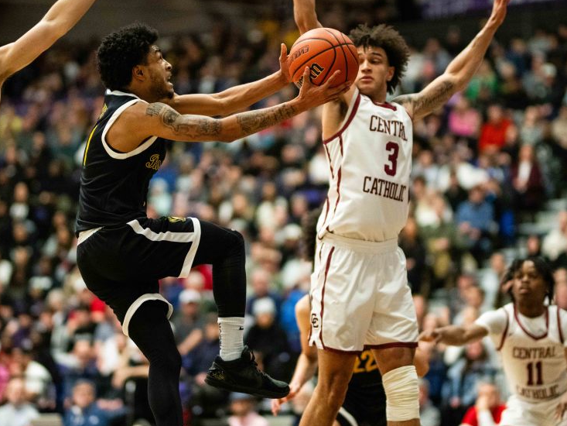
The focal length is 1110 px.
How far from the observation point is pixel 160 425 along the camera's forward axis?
5.70 metres

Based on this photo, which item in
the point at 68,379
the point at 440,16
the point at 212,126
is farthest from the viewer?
the point at 440,16

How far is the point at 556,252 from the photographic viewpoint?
47.4ft

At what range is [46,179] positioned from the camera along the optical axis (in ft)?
64.6

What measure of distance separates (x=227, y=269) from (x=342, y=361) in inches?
35.8

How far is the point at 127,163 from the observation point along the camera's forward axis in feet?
19.2

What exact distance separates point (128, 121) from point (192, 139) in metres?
0.37

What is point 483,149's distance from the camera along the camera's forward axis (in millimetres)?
17044

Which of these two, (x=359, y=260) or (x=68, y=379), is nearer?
(x=359, y=260)

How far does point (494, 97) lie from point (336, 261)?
12.1 m

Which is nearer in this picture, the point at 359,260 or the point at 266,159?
the point at 359,260

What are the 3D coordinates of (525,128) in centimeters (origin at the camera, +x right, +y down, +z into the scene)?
(367, -127, 1680)

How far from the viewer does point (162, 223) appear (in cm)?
580

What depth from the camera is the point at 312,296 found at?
6389 millimetres

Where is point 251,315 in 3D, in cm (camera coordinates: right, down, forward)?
(-43, 138, 1494)

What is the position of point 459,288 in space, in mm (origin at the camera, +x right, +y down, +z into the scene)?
(2267, 974, 14306)

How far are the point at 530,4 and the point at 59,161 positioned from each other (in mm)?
8889

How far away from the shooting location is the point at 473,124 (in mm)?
17624

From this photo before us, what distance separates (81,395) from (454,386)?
4363mm

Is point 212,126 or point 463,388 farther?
point 463,388

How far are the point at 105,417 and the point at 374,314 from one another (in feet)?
23.8

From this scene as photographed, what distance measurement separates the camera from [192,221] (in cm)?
593

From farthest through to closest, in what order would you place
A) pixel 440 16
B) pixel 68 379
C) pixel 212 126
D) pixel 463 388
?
pixel 440 16 > pixel 68 379 > pixel 463 388 > pixel 212 126
